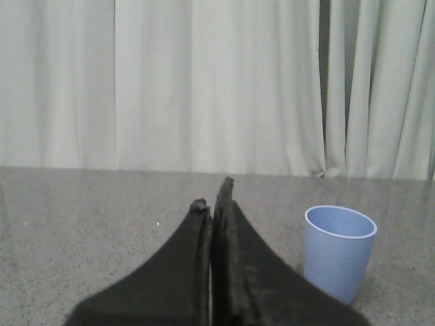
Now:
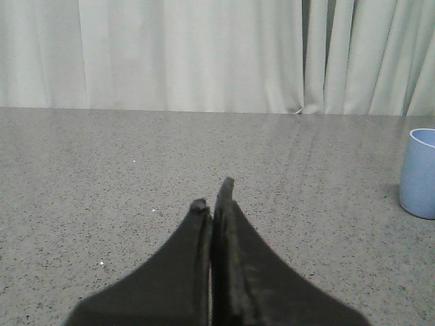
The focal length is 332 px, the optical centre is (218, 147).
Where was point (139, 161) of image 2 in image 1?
[163, 223]
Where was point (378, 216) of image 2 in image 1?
[406, 291]
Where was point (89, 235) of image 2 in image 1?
hidden
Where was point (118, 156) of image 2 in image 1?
[143, 218]
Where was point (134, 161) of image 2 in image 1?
[157, 224]
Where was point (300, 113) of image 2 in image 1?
[322, 175]
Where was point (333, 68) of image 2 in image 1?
[353, 132]
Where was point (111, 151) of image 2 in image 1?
[136, 213]
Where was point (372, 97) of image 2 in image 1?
[395, 161]
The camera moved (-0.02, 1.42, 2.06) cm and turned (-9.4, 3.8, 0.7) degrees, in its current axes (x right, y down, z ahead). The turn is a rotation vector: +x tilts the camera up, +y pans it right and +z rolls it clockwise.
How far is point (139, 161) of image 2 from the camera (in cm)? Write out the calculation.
Match in image 1: (163, 223)
Lens distortion: small
Without the rotation = (163, 223) rotated by (9.4, -3.8, -0.7) degrees = (142, 169)
Disparity in y = 169 − 161 = 8 px, too small to triangulate
Estimated depth ≈ 56.5 cm
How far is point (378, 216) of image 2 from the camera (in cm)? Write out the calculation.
Match in image 1: (406, 291)
Lens distortion: small
Without the rotation = (406, 291) rotated by (9.4, -3.8, -0.7) degrees = (370, 225)
Disparity in y = 225 − 216 = 9 px, too small to triangulate
Estimated depth ≈ 45.1 cm
